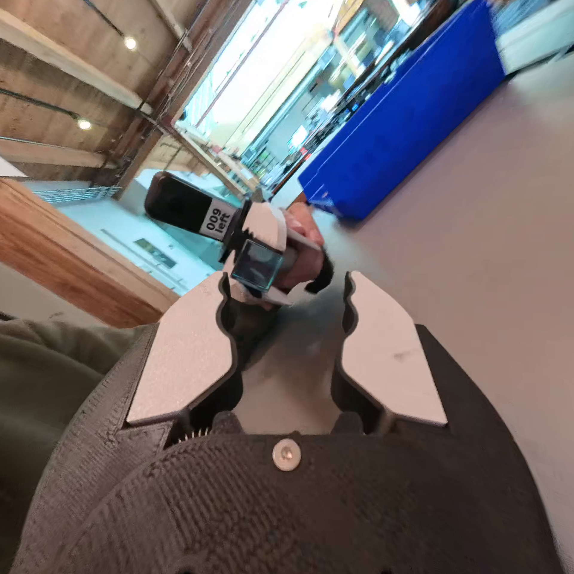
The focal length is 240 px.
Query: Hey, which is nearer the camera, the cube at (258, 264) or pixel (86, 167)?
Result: the cube at (258, 264)
